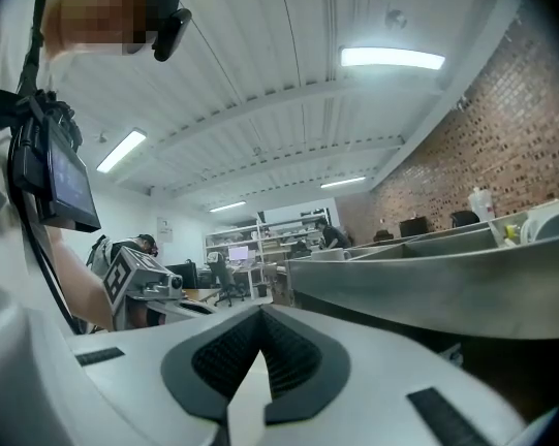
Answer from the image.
Distance from camera: which is greater, point [205, 216] or point [392, 128]?

point [205, 216]

Between point [286, 117] and point [347, 132], which is further from where the shot was taken?

point [347, 132]

Need depth of point [350, 109] from the camera. (in metres)

1.82

Measured from the camera, is point [229, 140] farther than point [215, 280]? (yes/no)

no

Point [347, 132] is how far from point [205, 216]? (in metres)

3.97

Point [286, 117] and point [229, 140]: distance? (in metres)

0.92

How far apart, point to point, are point [350, 109] and point [215, 280]? (in metres)

3.82

